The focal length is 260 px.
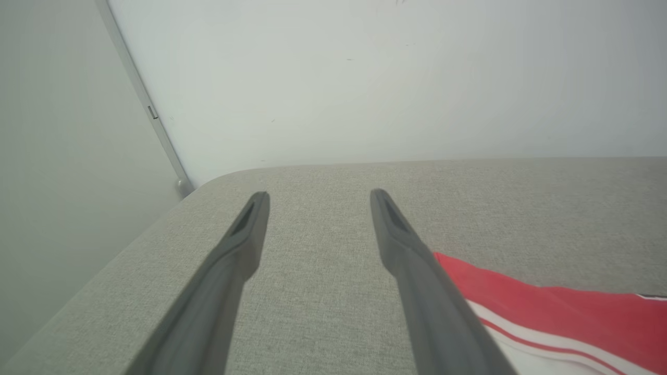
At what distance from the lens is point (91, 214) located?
560 mm

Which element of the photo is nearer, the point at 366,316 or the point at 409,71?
the point at 366,316

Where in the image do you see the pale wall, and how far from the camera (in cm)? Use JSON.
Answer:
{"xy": [365, 77], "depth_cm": 54.7}

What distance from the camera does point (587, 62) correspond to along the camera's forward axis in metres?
0.446

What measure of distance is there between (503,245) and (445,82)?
387mm

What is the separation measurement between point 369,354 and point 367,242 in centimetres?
10.8

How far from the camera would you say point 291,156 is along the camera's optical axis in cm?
69.2

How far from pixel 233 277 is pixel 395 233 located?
51mm

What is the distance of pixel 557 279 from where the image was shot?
0.200m

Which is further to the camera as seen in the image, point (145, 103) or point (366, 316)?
point (145, 103)

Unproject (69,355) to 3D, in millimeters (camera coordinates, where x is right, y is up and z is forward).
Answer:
(-239, -160, 210)

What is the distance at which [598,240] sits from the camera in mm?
225

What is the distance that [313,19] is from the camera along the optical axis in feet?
1.676

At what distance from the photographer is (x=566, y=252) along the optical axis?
220 millimetres

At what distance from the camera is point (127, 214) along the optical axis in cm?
64.1

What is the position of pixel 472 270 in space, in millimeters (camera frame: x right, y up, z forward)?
(121, -79, 219)

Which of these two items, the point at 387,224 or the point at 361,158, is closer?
the point at 387,224

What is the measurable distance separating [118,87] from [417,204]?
0.753m
